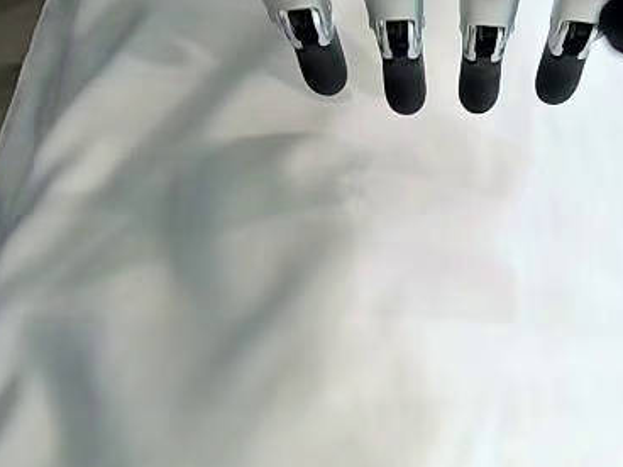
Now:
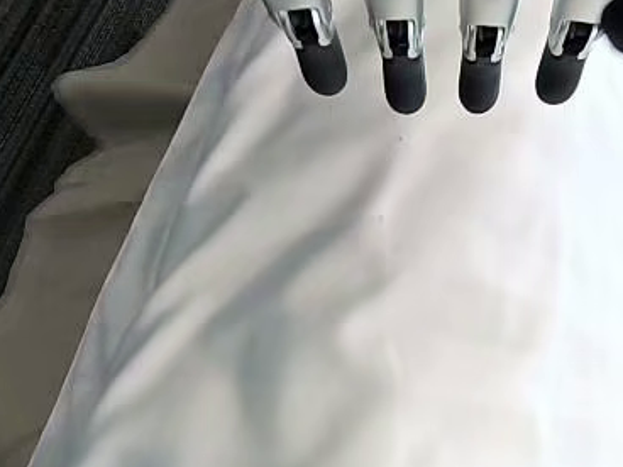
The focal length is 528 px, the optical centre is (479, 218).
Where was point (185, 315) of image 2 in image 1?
[88, 162]
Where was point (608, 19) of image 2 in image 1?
on the gripper
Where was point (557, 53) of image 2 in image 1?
on the gripper
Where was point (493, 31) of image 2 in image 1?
on the gripper
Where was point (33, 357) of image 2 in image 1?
out of view
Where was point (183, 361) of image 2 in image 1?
[93, 214]
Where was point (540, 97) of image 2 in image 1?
on the gripper
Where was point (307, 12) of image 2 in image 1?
on the gripper
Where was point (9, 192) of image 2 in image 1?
out of view
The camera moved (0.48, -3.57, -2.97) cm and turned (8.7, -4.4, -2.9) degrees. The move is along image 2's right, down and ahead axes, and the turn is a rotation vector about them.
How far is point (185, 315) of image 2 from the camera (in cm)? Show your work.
Match in image 1: (88, 162)
Lens distortion: small
Corrected for the turn = (88, 162) rotated by (-8.7, 4.4, 2.9) degrees = (151, 226)
Parallax in y = 226 - 315 = -89 px
Pixels from centre = 226 - 218 = 8 px
Depth = (focal length * move down - pixels from centre * move ahead) / parallax = (528 * (-3.57) - 8 * (-2.97)) / (-89) = (-1884.96 - (-23.76)) / (-89) = -1861.2 / (-89) = 20.9 cm
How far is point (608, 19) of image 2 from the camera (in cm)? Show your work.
Match in image 1: it moves with the camera, so can't triangulate
Depth by eye ≈ 7.2 cm
